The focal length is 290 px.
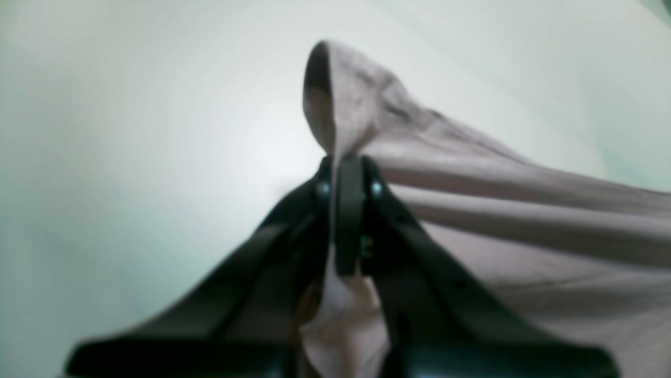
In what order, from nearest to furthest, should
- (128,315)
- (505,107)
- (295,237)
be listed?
(295,237) → (128,315) → (505,107)

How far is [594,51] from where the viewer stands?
0.990ft

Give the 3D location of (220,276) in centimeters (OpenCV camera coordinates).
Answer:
(-2.7, 1.9, 6.4)

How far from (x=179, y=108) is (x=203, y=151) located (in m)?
0.035

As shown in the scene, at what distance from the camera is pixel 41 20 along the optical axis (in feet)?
0.609

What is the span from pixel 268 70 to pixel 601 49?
35.9cm

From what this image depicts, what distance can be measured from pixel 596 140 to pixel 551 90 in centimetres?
6.3

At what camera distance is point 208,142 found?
0.614 ft

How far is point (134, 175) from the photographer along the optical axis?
0.172 m

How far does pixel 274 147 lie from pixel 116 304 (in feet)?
0.414

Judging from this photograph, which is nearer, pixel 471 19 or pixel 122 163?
pixel 122 163

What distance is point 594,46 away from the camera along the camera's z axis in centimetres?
30.4

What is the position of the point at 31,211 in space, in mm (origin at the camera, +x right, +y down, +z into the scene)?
(-172, 11, 155)

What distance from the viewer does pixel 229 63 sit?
20.6 centimetres

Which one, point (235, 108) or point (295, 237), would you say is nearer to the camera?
point (295, 237)

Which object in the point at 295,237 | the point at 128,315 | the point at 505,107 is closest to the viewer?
the point at 295,237

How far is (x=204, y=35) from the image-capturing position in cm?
20.8

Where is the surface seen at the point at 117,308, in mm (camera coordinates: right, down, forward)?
(-120, 62, 151)

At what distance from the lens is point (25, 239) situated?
0.151 meters

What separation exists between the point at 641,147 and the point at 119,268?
1.458 ft

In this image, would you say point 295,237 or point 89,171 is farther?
point 89,171

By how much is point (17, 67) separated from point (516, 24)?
1.334 feet

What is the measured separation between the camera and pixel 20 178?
0.519 ft
